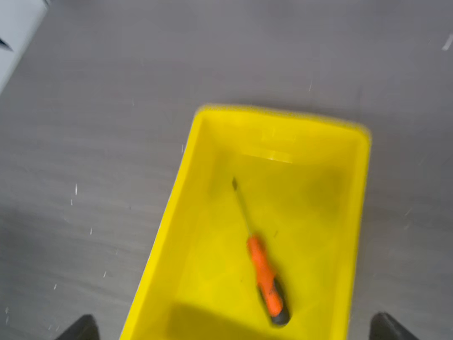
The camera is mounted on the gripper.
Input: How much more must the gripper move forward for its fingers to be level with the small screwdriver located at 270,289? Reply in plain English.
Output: The forward offset of the small screwdriver located at 270,289 from the gripper's fingertips along the gripper's pointing direction is 12.8 centimetres.
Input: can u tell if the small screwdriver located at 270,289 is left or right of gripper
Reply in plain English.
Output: With respect to the fingers, the small screwdriver located at 270,289 is located on the right.
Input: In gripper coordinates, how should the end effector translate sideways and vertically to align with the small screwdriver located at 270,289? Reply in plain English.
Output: In the end effector's frame, pointing the fingers straight at the small screwdriver located at 270,289 calls for a shift of 3.1 centimetres to the right and 13.7 centimetres down.
